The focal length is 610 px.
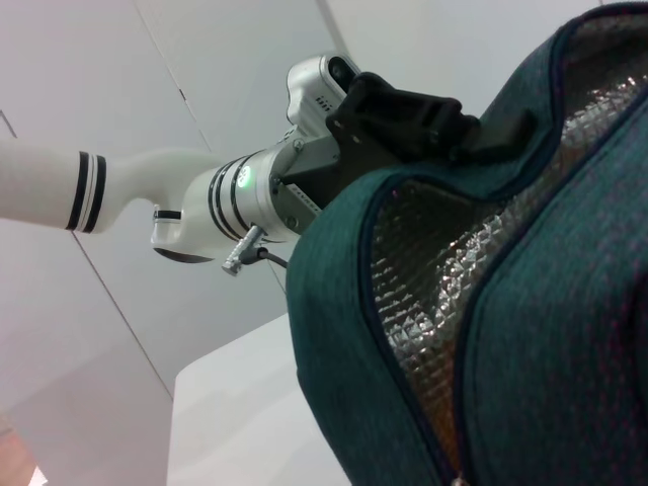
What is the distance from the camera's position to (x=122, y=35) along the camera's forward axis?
1.352m

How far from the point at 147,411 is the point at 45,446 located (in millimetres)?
251

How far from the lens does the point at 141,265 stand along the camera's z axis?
56.99 inches

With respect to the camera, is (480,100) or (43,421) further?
(43,421)

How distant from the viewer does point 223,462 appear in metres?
0.476

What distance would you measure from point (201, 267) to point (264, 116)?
38.7 centimetres

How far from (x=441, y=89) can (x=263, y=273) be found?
0.644 m

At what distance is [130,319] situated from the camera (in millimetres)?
1465

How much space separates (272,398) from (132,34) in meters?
1.076

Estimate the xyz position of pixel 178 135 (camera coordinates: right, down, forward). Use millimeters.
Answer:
(-348, -251, 1408)

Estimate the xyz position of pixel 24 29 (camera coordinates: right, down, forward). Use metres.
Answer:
(-0.654, -0.460, 1.321)

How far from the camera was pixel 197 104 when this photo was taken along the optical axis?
4.598ft

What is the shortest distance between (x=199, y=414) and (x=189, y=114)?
0.962m

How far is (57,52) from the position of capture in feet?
4.394

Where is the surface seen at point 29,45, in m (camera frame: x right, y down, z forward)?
(-0.646, -0.429, 1.328)

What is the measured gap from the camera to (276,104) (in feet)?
4.679

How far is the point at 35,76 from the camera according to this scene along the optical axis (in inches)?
52.81

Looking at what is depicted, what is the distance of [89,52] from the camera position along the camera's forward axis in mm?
1349

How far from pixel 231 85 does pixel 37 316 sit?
2.279 feet

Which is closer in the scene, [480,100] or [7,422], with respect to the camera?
[480,100]
